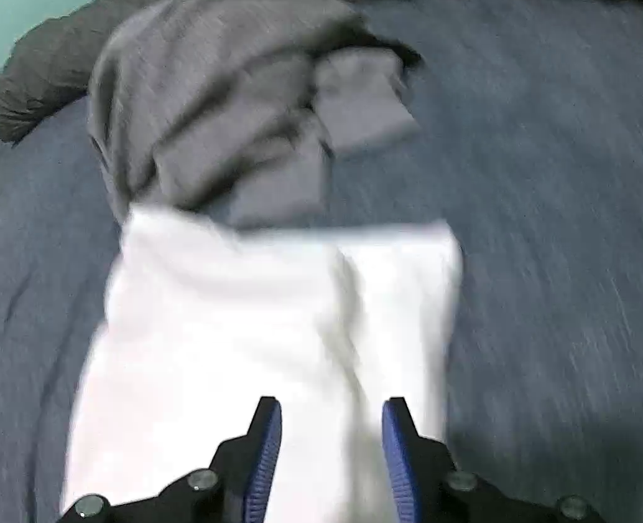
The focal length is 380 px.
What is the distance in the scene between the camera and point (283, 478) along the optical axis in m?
0.161

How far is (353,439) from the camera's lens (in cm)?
16.3

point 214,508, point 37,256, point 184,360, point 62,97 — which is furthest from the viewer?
point 62,97

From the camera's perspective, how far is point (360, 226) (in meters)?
0.259

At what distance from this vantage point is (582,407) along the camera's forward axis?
148 mm

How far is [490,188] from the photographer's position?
0.246 meters

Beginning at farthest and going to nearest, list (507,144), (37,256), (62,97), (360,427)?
(62,97) → (37,256) → (507,144) → (360,427)

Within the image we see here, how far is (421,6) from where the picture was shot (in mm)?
481

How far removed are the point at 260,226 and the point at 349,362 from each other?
0.446 ft

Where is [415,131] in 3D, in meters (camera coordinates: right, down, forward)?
(0.077, -0.111, 0.304)

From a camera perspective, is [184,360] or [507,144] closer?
[184,360]

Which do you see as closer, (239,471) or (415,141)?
(239,471)

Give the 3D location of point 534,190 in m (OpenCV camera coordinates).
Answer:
(0.146, -0.053, 0.234)

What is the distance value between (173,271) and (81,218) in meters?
0.239

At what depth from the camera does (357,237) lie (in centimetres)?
25.0

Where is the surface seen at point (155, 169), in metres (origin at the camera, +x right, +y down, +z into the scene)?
(-0.146, -0.085, 0.311)

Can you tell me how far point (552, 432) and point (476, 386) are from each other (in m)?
0.047

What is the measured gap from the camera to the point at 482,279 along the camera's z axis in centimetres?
20.8

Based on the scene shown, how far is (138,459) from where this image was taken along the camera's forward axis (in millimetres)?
185

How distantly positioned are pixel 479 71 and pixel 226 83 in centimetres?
24.9

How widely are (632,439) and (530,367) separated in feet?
0.233

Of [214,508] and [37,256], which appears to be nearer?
[214,508]

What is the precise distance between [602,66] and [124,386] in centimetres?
54.1
